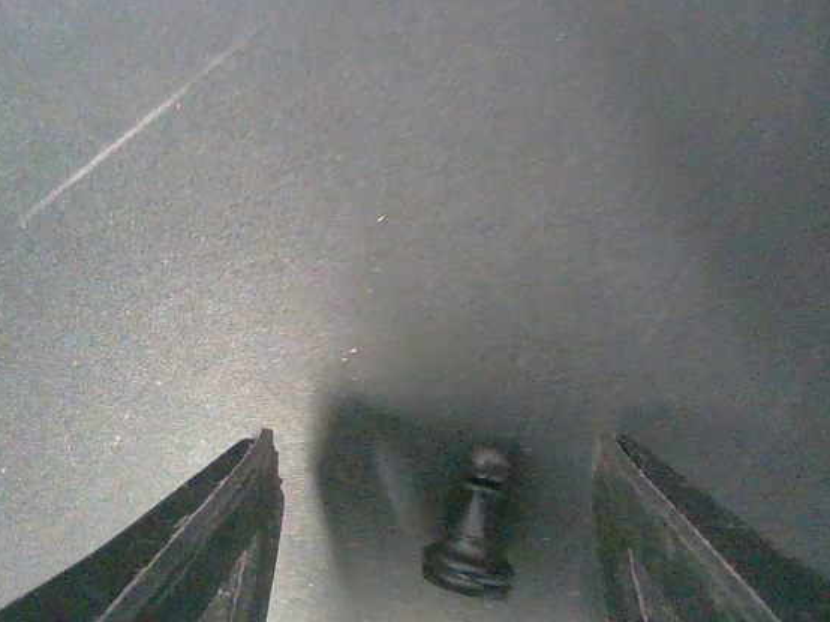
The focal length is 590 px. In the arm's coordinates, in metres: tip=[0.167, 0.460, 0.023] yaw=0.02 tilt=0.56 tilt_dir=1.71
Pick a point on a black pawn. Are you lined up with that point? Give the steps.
Black pawn: at (465, 562)
Where the gripper would land: (440, 451)
Offset right in the image: about 0.005 m
Offset up in the image: about -0.019 m
Image right, in the arm's axes = (cos(yaw), sin(yaw)) = (cos(0.02), sin(0.02)) = (1.000, 0.020)
Image up, in the arm's axes = (-sin(yaw), cos(yaw)) = (-0.020, 1.000)
Move = offset right * image right + offset up * image up = 0.005 * (1.000, 0.020) + (-0.019) * (-0.020, 1.000) = (0.005, -0.019) m
Target = tip + move = (0.167, 0.460) + (0.005, -0.019) = (0.172, 0.441) m
Distance to move = sqrt(0.005^2 + (-0.019)^2) = 0.01965 m
Lined up (within 0.02 m)? 0.01965 < 0.02, so yes
